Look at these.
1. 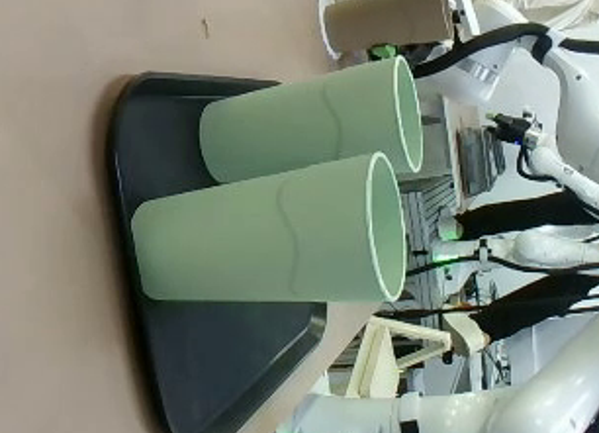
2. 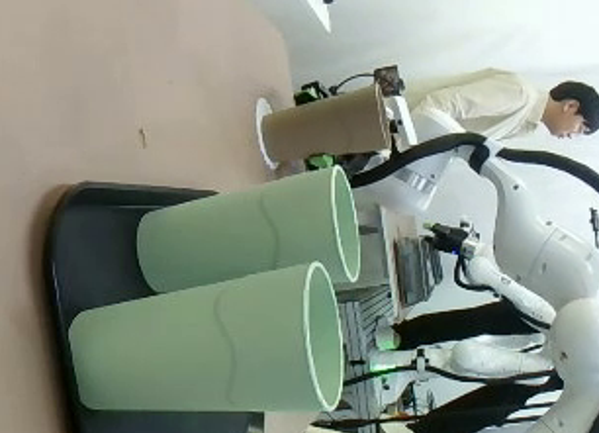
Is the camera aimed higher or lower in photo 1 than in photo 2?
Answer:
Lower.
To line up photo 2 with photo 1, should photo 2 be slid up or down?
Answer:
Up.
